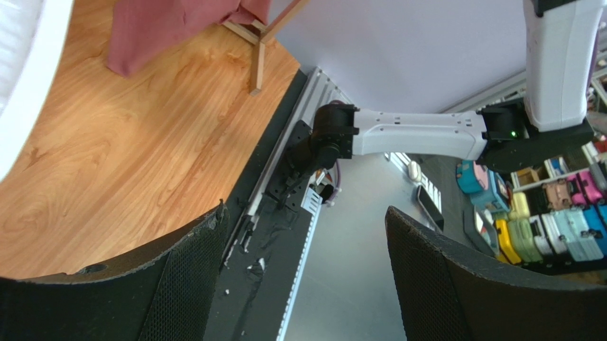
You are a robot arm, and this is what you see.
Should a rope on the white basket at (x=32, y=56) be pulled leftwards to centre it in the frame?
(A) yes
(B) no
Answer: B
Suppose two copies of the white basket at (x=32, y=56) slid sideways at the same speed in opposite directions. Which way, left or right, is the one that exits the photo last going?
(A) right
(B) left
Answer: A
